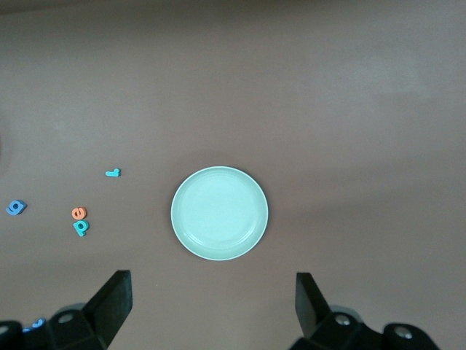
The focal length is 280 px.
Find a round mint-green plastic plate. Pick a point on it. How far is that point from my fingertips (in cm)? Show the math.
Where the fingertips would meet: at (216, 278), depth ≈ 16.4 cm
Round mint-green plastic plate: at (219, 205), depth ≈ 59.4 cm
Forward = object depth − fingertip depth = 59.4 − 16.4 = 43.0 cm
Right of the fingertips ≈ -2.1 cm
Down from the fingertips ≈ 0.3 cm
Distance = √(forward² + right² + down²) = √(43.0² + (-2.1)² + 0.3²) = 43.1 cm
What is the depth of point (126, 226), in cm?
59.3
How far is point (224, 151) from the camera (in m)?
0.58
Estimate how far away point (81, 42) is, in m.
0.54
